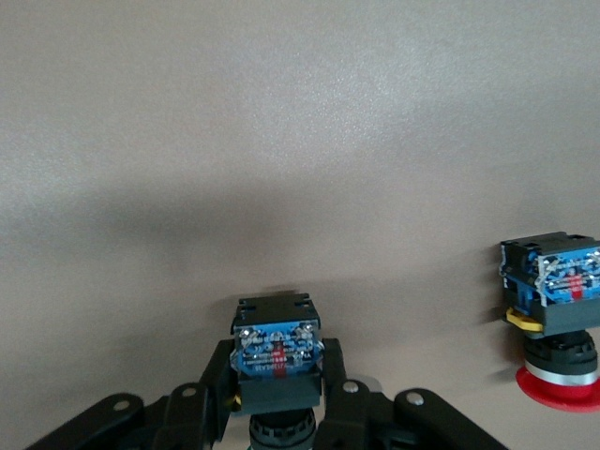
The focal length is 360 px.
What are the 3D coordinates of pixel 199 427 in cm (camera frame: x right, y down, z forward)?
(-2.6, 5.1, 9.1)

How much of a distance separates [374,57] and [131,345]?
0.18 m

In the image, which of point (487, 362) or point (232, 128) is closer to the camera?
point (232, 128)

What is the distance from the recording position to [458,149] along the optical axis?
0.17 metres

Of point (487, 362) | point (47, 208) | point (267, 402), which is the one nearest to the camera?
point (267, 402)

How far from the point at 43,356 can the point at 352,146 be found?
181 millimetres

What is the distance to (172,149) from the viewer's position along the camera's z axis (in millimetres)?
162

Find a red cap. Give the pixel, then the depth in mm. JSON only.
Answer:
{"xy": [558, 390], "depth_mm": 167}

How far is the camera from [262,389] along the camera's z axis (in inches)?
5.59

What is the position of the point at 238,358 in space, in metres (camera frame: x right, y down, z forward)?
(-0.025, 0.052, 0.142)

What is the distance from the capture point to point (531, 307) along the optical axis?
0.16 meters

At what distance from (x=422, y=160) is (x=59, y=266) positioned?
0.582 feet

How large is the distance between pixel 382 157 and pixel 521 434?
177mm

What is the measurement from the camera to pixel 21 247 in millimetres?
166

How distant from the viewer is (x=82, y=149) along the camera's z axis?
0.16 meters

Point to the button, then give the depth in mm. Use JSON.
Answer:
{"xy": [277, 352], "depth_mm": 143}

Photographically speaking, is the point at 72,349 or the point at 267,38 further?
the point at 72,349

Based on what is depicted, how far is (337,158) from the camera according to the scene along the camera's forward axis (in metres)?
0.17

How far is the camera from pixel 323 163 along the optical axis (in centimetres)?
16.7
